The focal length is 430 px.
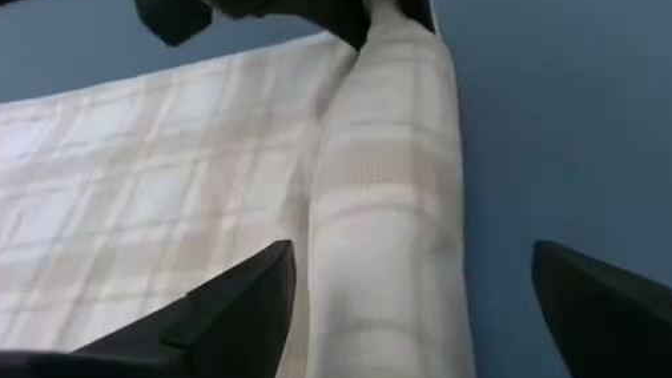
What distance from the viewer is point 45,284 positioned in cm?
22.0

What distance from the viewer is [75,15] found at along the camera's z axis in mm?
457

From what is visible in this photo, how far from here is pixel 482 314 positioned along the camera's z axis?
0.152 m

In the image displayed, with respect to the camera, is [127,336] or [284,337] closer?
[127,336]

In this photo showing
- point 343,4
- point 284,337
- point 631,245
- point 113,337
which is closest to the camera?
point 113,337

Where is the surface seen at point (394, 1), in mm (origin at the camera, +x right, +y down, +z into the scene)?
(26, -83, 191)

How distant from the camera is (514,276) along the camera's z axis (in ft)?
0.517

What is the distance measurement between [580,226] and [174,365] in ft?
0.519

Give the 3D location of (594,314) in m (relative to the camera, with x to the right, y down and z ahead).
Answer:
(0.049, 0.024, 0.077)

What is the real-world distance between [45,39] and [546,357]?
49.5 cm

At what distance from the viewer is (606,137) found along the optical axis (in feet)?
0.610

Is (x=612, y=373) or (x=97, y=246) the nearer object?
(x=612, y=373)

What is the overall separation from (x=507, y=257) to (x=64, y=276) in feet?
0.679

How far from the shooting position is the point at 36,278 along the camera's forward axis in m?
0.224

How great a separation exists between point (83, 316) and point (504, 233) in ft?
0.615

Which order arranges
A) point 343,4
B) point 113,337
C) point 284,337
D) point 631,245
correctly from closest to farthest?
point 113,337 → point 284,337 → point 631,245 → point 343,4

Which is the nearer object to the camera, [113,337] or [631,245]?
[113,337]

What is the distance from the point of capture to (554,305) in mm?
92

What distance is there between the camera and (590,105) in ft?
0.659

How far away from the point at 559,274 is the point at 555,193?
0.098 metres

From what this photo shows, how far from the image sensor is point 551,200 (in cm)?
17.4

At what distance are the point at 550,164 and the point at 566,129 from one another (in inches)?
0.93

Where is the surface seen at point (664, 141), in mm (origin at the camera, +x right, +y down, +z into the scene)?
(145, -21, 176)
